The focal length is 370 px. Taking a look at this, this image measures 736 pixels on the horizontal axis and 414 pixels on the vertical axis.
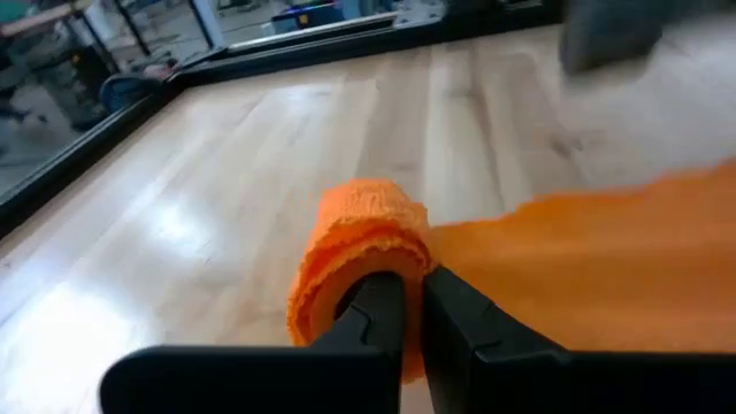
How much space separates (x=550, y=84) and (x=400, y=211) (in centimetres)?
24.8

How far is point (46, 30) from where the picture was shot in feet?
9.835

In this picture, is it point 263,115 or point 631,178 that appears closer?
point 631,178

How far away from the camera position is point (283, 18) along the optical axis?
2157mm

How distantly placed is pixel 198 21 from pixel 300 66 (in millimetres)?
3999

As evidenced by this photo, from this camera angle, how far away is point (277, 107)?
37.0 cm

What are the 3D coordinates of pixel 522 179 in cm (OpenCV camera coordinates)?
(8.6, -1.7, 20.9)

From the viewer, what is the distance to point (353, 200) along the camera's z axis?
107 mm

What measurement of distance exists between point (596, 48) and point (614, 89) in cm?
19.2

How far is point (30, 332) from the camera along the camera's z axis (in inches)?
7.90

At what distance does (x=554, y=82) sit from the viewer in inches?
11.38

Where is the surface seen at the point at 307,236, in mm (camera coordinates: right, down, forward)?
(-36, 15, 212)

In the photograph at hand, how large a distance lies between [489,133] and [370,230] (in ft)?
0.608

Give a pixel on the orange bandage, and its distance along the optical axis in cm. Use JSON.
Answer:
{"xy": [362, 248], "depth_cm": 9.1}

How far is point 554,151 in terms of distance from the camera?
223 mm

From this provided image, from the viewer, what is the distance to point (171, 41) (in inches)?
168.53

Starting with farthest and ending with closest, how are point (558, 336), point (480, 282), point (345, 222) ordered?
point (480, 282), point (558, 336), point (345, 222)

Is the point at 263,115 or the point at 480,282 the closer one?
the point at 480,282
